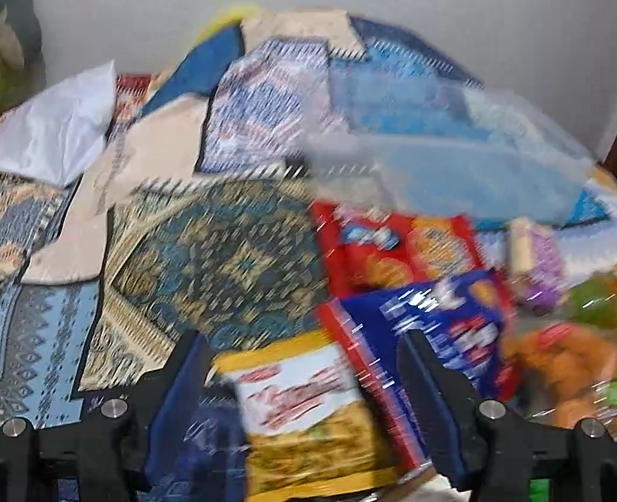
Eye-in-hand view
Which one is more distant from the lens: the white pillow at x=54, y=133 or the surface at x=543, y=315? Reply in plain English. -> the white pillow at x=54, y=133
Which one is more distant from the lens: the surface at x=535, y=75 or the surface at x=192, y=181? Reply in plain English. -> the surface at x=535, y=75
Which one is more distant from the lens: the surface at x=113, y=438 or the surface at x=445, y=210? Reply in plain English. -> the surface at x=445, y=210
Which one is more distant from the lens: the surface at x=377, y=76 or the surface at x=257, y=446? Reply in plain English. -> the surface at x=377, y=76
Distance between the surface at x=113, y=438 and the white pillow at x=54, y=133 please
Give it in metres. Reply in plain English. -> Around 0.826m, point to point.
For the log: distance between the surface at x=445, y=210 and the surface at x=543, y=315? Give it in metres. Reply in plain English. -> Approximately 0.124m.
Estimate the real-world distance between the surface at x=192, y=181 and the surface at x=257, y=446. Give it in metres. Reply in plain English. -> My estimate is 0.239m.
